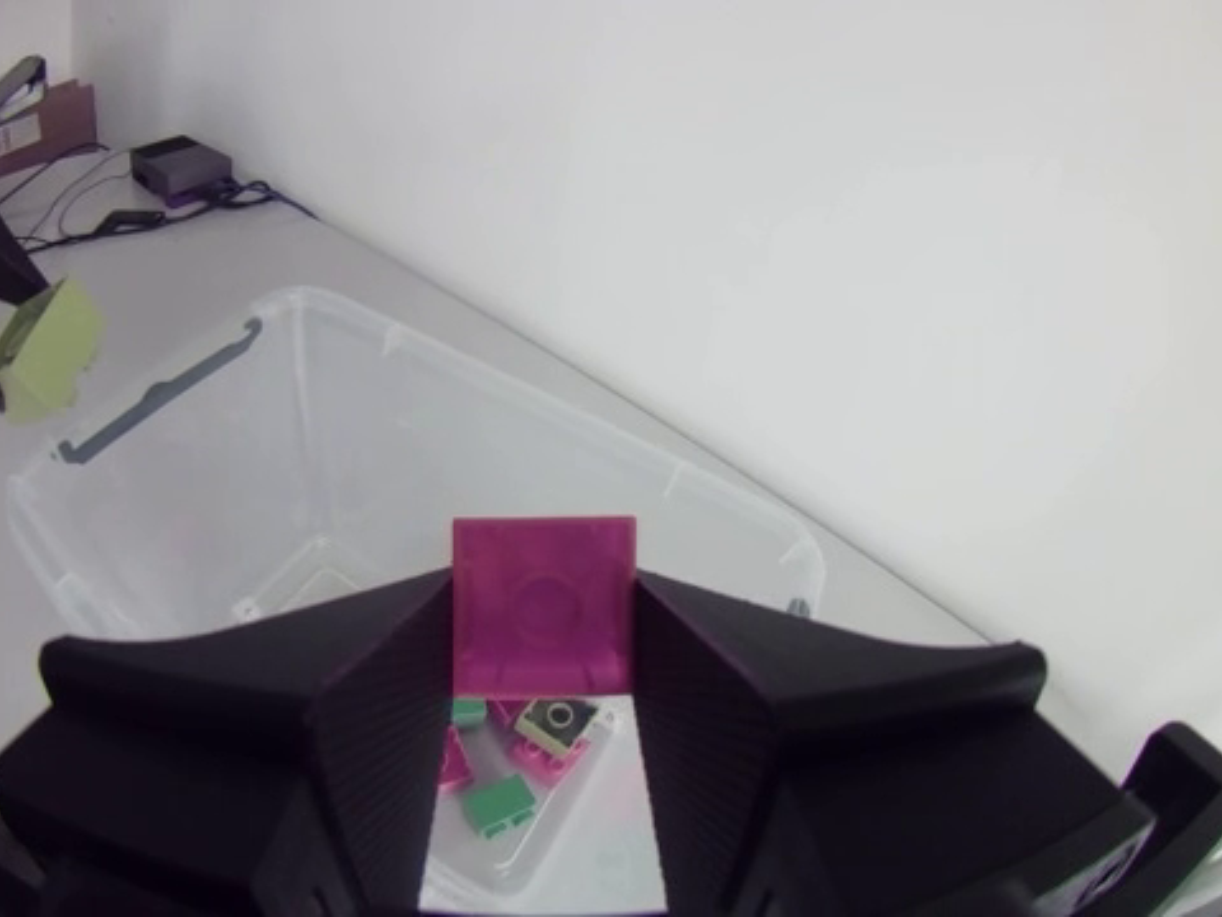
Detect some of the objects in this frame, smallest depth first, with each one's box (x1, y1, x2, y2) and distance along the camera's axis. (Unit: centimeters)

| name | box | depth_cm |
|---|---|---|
| green toy block | [461, 774, 535, 838] | 23.5 |
| clear plastic bin | [10, 288, 825, 904] | 31.0 |

